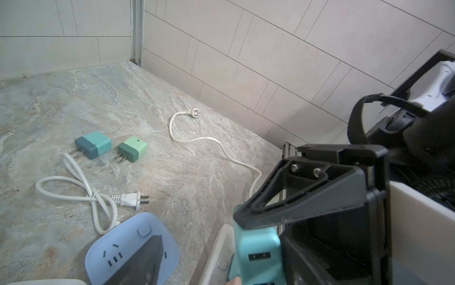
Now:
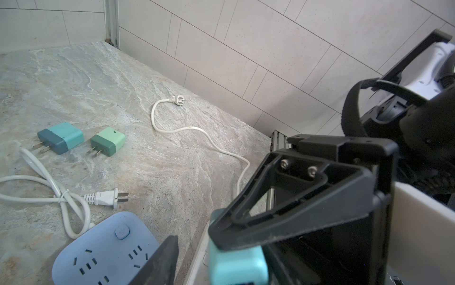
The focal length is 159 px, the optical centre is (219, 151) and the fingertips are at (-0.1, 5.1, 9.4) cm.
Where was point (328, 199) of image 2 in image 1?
[327, 191]
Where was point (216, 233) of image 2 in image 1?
[239, 217]
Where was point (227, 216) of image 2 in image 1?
[247, 206]
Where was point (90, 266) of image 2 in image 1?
[116, 259]
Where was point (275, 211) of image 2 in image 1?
[286, 201]
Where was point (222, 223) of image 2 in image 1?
[244, 211]
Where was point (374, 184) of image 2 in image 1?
[368, 181]
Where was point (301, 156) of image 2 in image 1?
[308, 161]
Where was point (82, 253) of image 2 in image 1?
[110, 247]
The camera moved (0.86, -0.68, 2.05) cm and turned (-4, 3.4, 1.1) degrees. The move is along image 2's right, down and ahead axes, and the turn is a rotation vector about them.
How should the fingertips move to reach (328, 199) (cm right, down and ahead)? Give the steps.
In image 1: (327, 191)
Lens distortion: small
Without the rotation = (327, 191) rotated by (4, -3.4, -1.1) degrees = (313, 176)
Parallax in y = 176 - 199 = -23 px
Pixels from centre = 176 - 151 = 25 px
Depth = (focal length · move down - pixels from centre · move ahead) / parallax = (159 · (-0.68) - 25 · 2.05) / (-23) = (-108.12 - 51.25) / (-23) = -159.37 / (-23) = 6.9 cm
Right of the camera ≈ 4.7 cm
Down from the camera ≈ 1.9 cm
Offset = (right, down, depth) - fingertips = (4.7, 1.9, 6.9) - (-0.1, 5.1, 9.4) = (4.8, -3.2, -2.5) cm
Between the fingers? no
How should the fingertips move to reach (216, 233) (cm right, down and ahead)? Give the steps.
In image 1: (239, 217)
Lens distortion: small
Without the rotation = (239, 217) rotated by (4, -3.4, -1.1) degrees = (230, 204)
Parallax in y = 204 - 233 = -29 px
Pixels from centre = 204 - 151 = 53 px
Depth = (focal length · move down - pixels from centre · move ahead) / parallax = (159 · (-0.68) - 53 · 2.05) / (-29) = (-108.12 - 108.65) / (-29) = -216.77 / (-29) = 7.5 cm
Right of the camera ≈ -0.2 cm
Down from the camera ≈ 3.6 cm
Offset = (right, down, depth) - fingertips = (-0.2, 3.6, 7.5) - (-0.1, 5.1, 9.4) = (-0.1, -1.5, -1.9) cm
Between the fingers? no
